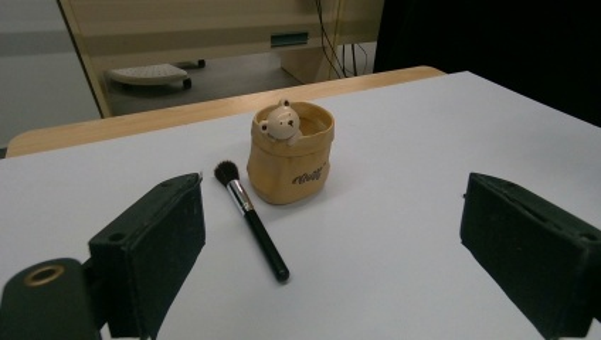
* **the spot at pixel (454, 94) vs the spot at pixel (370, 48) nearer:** The spot at pixel (454, 94)
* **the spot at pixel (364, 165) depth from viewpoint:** 370 mm
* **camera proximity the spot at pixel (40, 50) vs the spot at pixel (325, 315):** The spot at pixel (325, 315)
